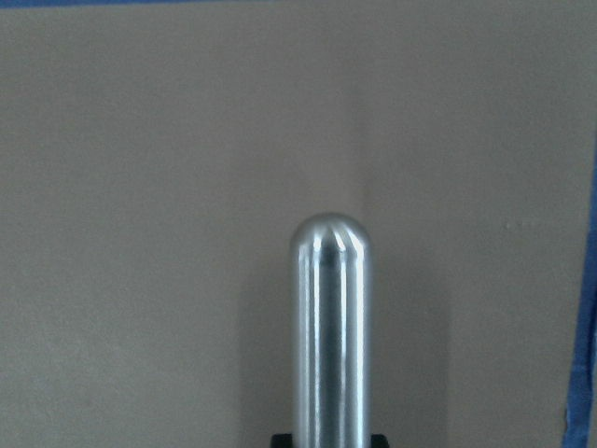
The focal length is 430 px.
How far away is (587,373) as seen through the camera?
0.160 m

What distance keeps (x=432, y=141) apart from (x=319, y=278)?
6.1 centimetres

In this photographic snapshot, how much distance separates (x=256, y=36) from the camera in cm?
14.8

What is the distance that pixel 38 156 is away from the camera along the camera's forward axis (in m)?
0.161

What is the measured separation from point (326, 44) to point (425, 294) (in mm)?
95

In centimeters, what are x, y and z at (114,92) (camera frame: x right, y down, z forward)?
(-6.6, -4.8, 15.5)

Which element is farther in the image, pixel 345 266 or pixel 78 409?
pixel 78 409

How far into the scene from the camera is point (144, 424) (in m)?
0.178

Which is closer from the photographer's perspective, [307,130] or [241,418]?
[307,130]

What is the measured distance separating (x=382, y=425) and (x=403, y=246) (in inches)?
2.82

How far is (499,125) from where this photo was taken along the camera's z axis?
0.147 meters

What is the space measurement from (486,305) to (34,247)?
6.75 inches

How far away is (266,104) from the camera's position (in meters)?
0.151

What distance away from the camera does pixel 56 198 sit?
163 mm

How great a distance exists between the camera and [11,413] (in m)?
0.182

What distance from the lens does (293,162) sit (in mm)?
154

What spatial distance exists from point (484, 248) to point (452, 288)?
0.018 metres

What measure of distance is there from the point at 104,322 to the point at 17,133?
3.07 inches

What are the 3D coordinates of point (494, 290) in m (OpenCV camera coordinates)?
(0.071, 0.023, 0.157)

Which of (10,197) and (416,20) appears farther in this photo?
(10,197)

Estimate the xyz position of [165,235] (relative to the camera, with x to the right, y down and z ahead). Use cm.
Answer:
(-5.0, 0.3, 16.3)
